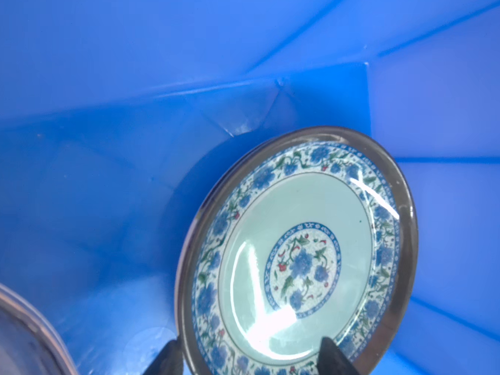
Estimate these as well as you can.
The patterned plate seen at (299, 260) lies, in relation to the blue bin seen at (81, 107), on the right side of it in the image.
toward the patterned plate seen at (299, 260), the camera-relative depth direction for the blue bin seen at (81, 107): farther
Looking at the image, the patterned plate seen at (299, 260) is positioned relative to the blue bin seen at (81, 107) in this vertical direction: down.
